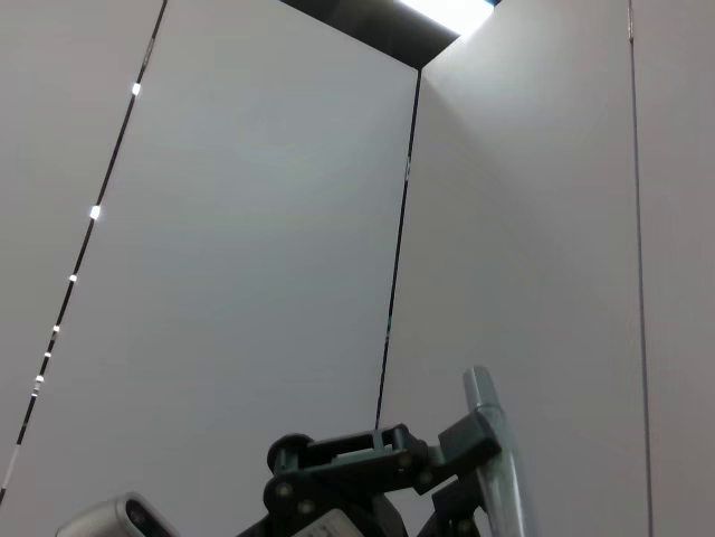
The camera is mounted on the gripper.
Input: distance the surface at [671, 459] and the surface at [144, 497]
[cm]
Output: 51.9 cm
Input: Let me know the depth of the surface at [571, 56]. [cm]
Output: 79.6 cm
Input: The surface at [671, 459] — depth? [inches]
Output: 21.0 in
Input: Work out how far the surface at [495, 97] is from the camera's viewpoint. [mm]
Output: 909 mm
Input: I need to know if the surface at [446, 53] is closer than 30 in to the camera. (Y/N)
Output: N
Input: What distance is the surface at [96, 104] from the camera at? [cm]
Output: 83.6 cm
